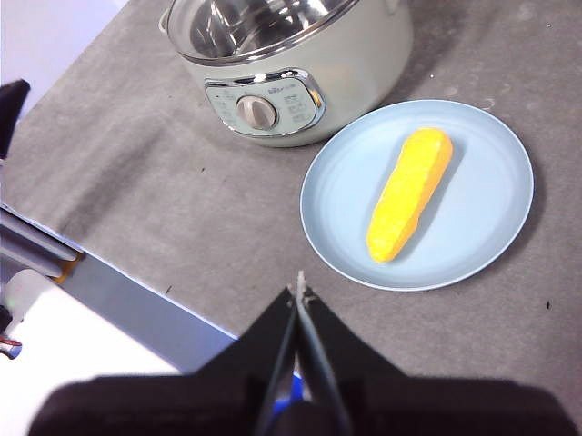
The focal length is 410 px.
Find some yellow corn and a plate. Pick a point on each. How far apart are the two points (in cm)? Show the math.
Yellow corn: at (427, 150), depth ≈ 35.8 cm
Plate: at (474, 215), depth ≈ 35.1 cm
Difference in the image plane ≈ 6.8 cm
Depth difference = 35.8 - 35.1 = 0.7 cm
Distance = √(difference in the image plane² + depth difference²) = √(6.8² + 0.7²) = 6.8 cm
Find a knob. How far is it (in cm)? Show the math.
Pixel: (255, 109)
Opposite edges: (241, 97), (273, 125)
Span in the image = √((273 - 241)² + (125 - 97)²) = 43 px
Actual span ≈ 4.1 cm
Depth = focal length · actual span / span in the image = 410 · 4.1 / 43 = 39.1 cm
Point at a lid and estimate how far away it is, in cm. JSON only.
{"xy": [213, 32], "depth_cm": 48.5}
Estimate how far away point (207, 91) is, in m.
0.418
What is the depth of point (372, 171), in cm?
41.4
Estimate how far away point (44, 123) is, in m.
0.730
